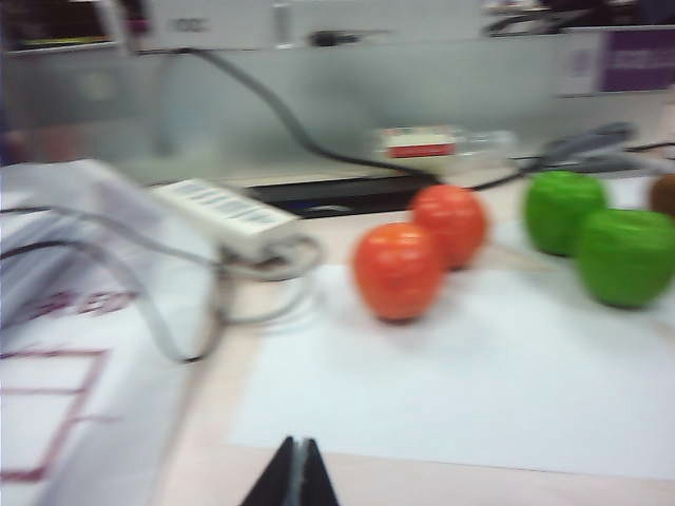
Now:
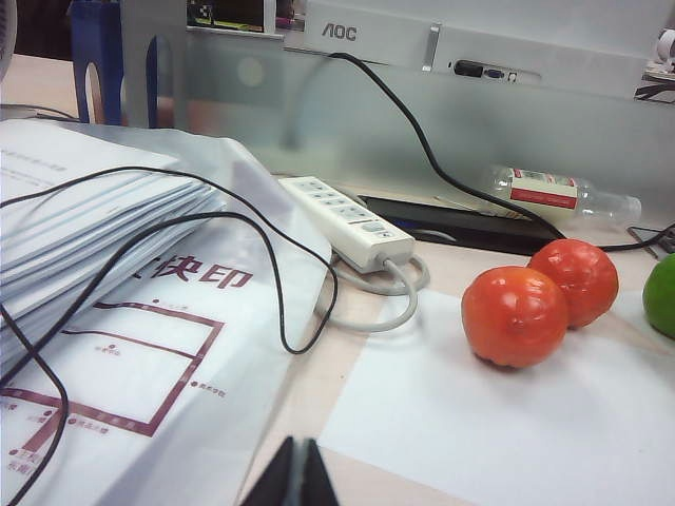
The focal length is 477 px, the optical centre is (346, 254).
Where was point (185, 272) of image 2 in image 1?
[59, 309]
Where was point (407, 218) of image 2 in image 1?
[298, 199]
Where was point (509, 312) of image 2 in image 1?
[387, 268]
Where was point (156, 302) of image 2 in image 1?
[31, 346]
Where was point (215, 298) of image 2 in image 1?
[95, 328]
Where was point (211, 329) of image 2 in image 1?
[94, 360]
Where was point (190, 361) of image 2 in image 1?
[76, 396]
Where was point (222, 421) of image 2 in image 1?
[118, 449]
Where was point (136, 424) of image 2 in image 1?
[24, 476]
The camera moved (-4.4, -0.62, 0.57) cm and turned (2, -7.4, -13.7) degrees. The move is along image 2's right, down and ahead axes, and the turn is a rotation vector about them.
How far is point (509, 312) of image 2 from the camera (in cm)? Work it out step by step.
Same point in image 1: (387, 268)
Lens distortion: small
Corrected for the turn = (387, 268) rotated by (-2, 7.4, 13.7) degrees = (443, 302)
Disparity in x = 443 - 509 = -66 px
Pixels from centre = 443 - 346 = 97 px
Depth = (focal length · move right - pixels from centre · move ahead) / disparity = (477 · (-4.4) - 97 · 0.57) / (-66) = (-2098.8 - 55.29) / (-66) = -2154.09 / (-66) = 32.6 cm
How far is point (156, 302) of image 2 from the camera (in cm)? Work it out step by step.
Same point in image 1: (31, 346)
Lens distortion: small
Corrected for the turn = (31, 346) rotated by (-2, 7.4, 13.7) degrees = (98, 291)
Disparity in x = 98 - 156 = -58 px
Pixels from centre = 98 - 346 = -248 px
Depth = (focal length · move right - pixels from centre · move ahead) / disparity = (477 · (-4.4) - (-248) · 0.57) / (-58) = (-2098.8 - (-141.36)) / (-58) = -1957.44 / (-58) = 33.7 cm
